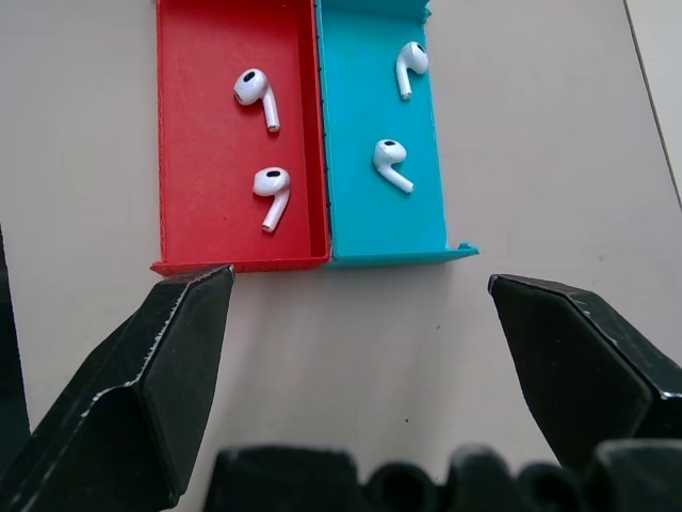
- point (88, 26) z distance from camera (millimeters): 196
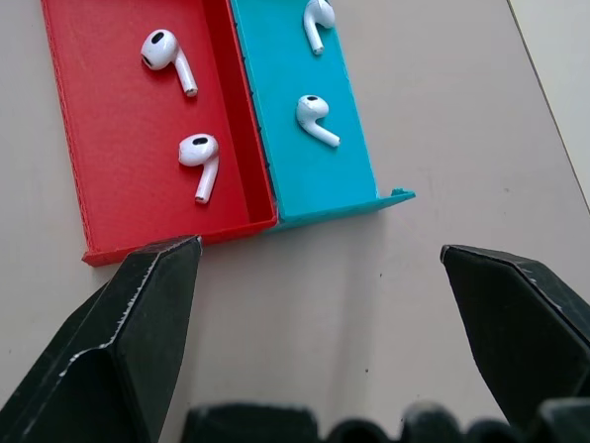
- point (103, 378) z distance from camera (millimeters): 58
